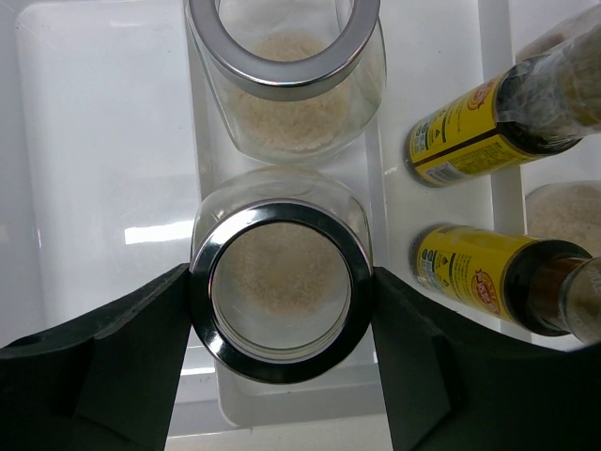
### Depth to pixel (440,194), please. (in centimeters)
About 23.6 centimeters.

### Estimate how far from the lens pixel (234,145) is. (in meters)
Somewhere near 0.229 meters.

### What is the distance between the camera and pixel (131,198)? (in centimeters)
It's 23.1 centimeters away.

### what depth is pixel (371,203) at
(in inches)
Somewhere near 9.1 inches.

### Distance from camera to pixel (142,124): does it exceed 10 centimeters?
Yes.

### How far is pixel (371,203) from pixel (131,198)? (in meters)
It's about 0.152 meters.

